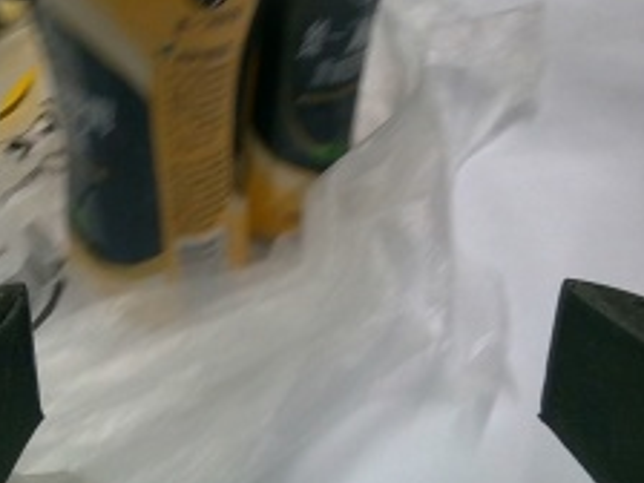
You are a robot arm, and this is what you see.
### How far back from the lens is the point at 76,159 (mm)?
156 millimetres

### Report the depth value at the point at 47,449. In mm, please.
160 millimetres

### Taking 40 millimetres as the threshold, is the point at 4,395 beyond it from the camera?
yes

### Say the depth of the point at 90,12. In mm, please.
124 millimetres

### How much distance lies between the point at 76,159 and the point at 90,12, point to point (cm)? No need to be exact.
4 centimetres

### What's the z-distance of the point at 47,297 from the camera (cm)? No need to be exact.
19 centimetres

